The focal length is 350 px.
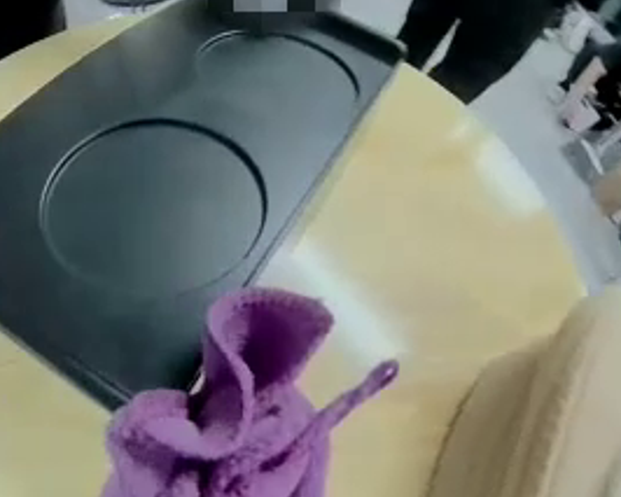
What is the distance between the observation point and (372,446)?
0.188 metres

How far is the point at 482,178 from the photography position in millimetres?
343

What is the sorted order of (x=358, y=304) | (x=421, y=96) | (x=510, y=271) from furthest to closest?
(x=421, y=96)
(x=510, y=271)
(x=358, y=304)

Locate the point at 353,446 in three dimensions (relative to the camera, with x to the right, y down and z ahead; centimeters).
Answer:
(3.0, 11.0, 18.5)

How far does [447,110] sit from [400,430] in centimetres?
32.0

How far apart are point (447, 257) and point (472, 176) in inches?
4.12

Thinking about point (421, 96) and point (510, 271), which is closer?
point (510, 271)

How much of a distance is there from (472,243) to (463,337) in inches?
3.30

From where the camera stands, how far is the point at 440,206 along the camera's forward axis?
1.008ft

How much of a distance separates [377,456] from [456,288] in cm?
13.8

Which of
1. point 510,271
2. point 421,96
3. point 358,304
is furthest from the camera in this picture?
point 421,96

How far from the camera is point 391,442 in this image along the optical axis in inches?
7.63

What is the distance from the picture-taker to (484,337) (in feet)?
0.837

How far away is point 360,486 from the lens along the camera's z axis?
174 millimetres

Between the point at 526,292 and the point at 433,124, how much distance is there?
0.177 m

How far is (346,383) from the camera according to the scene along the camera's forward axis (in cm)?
20.8

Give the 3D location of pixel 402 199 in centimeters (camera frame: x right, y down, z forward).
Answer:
(7.4, -4.0, 29.9)

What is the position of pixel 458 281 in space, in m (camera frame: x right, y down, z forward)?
(0.112, 0.021, 0.273)

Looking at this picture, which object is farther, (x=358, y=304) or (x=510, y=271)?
(x=510, y=271)

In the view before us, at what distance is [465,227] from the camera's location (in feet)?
0.998

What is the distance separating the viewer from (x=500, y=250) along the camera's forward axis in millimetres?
304
